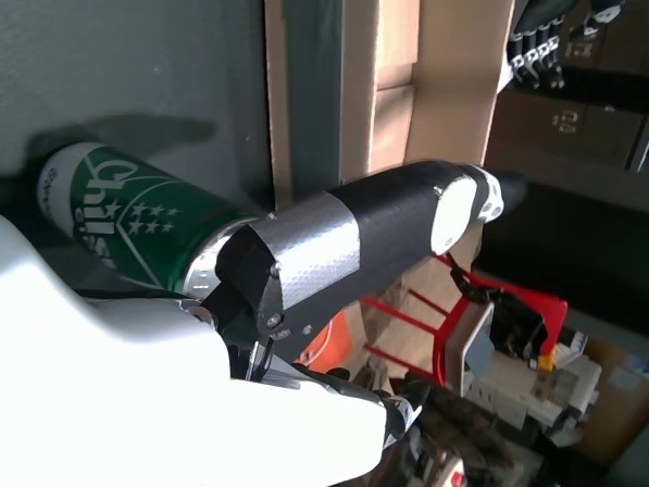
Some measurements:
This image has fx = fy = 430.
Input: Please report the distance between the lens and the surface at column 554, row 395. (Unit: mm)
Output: approx. 3688 mm
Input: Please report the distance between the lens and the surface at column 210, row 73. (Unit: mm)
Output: approx. 268 mm
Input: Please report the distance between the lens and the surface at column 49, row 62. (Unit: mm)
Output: approx. 201 mm
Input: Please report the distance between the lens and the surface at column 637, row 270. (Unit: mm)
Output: approx. 2803 mm
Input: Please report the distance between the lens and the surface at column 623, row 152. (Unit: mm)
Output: approx. 2170 mm
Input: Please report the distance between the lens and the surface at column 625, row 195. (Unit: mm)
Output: approx. 2405 mm
